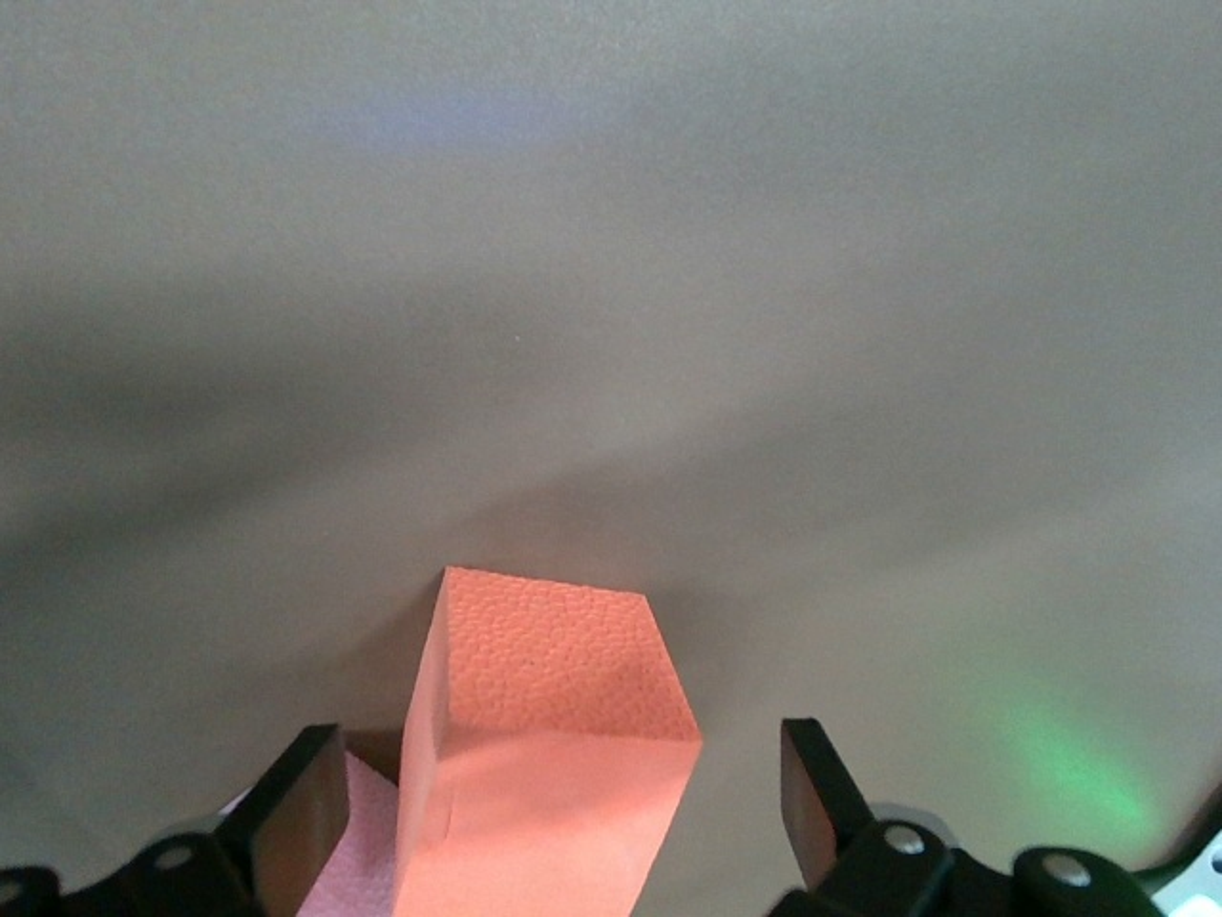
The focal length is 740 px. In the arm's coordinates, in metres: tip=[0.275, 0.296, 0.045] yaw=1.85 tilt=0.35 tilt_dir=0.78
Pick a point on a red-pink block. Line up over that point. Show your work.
Red-pink block: at (554, 736)
Where the gripper would land: (567, 730)
Gap right in the picture ≈ -0.003 m
Gap up in the picture ≈ 0.005 m
Picture right, in the arm's axes = (cos(yaw), sin(yaw)) = (cos(1.85), sin(1.85)) = (-0.276, 0.961)
Picture up, in the arm's axes = (-sin(yaw), cos(yaw)) = (-0.961, -0.276)
Move = gap right · picture right + gap up · picture up = -0.003 · (-0.276, 0.961) + 0.005 · (-0.961, -0.276) = (-0.004, -0.004) m
New position = tip + move = (0.275, 0.296) + (-0.004, -0.004) = (0.271, 0.292) m
Distance to move = √((-0.004)² + (-0.004)²) = 0.006 m
Already lined up (within 0.02 m)? 0.006 < 0.02, so yes
